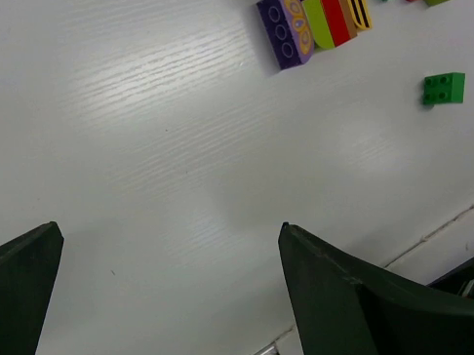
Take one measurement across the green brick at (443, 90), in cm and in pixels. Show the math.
Real span ≈ 3.0 cm
Opposite edges: (442, 74), (444, 102)
Span in pixels = √((444 - 442)² + (102 - 74)²) = 28 px
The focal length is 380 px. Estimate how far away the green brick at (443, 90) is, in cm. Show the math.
Depth = focal length × real span / span in pixels = 380 × 3.0 / 28 = 40.7 cm
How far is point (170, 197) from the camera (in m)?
0.321
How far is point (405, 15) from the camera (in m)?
0.400
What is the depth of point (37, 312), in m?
0.128
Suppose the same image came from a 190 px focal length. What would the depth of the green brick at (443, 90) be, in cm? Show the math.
Depth = focal length × real span / span in pixels = 190 × 3.0 / 28 = 20.4 cm
